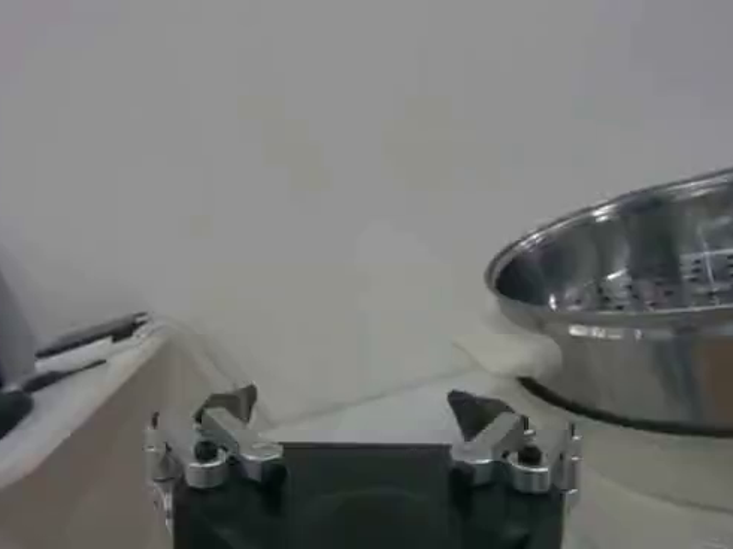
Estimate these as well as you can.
Between the spot at pixel x=208, y=163 and the spot at pixel x=587, y=375, the more distant from the lens is the spot at pixel x=208, y=163.
Between the spot at pixel x=14, y=443 and the spot at pixel x=232, y=278, the more distant from the lens is the spot at pixel x=232, y=278.
Between the spot at pixel x=644, y=284 and the spot at pixel x=399, y=440, the more distant from the lens is the spot at pixel x=399, y=440.
The spot at pixel x=520, y=221 appears at a camera distance of 69.3 centimetres.
In the real scene, the spot at pixel x=399, y=440 and the spot at pixel x=14, y=443 are separated by 42.7 centimetres, point to point.
